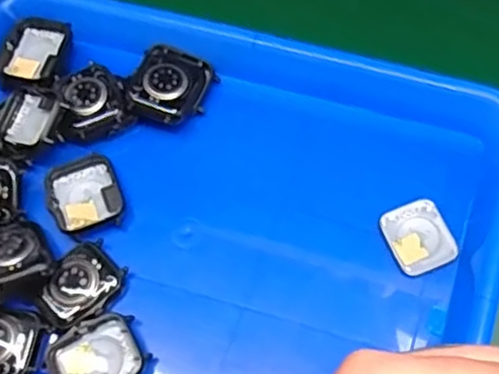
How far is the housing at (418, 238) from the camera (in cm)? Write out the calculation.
Edge pixels: (403, 205), (435, 269)
True size ~ 3.9 cm
Size in the image = sqrt((435 - 403)**2 + (269 - 205)**2) = 72 px
Focal length ~ 620 px
Distance from the camera = focal length * true size / size in the image = 620 * 3.9 / 72 = 33.6 cm
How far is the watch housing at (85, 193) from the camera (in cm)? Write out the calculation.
Edge pixels: (48, 208), (119, 184)
True size ~ 4.2 cm
Size in the image = sqrt((119 - 48)**2 + (208 - 184)**2) = 75 px
Distance from the camera = focal length * true size / size in the image = 620 * 4.2 / 75 = 34.7 cm
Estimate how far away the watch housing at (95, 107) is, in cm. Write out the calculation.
Edge pixels: (91, 63), (91, 140)
True size ~ 4.5 cm
Size in the image = 140 - 63 = 77 px
Distance from the camera = focal length * true size / size in the image = 620 * 4.5 / 77 = 36.2 cm
